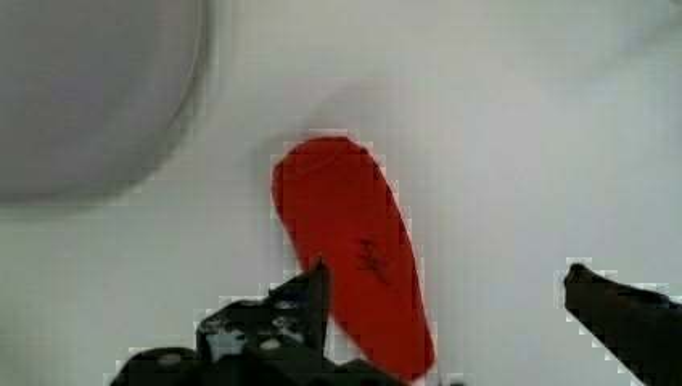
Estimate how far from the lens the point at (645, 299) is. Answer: about 0.130 m
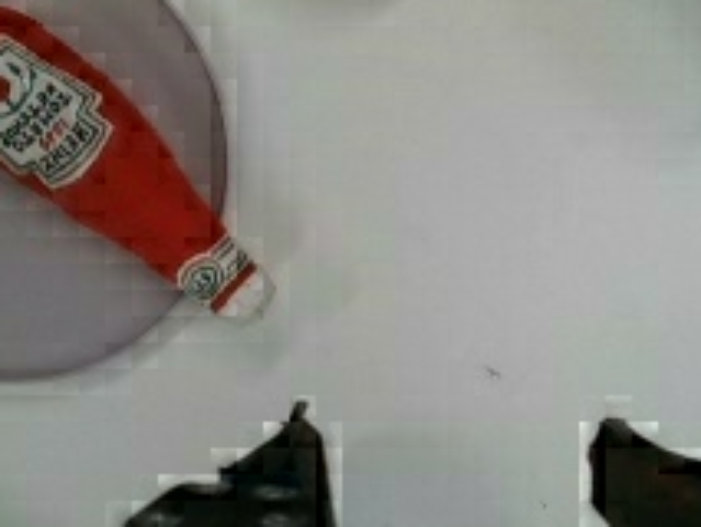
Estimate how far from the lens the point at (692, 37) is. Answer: about 0.587 m
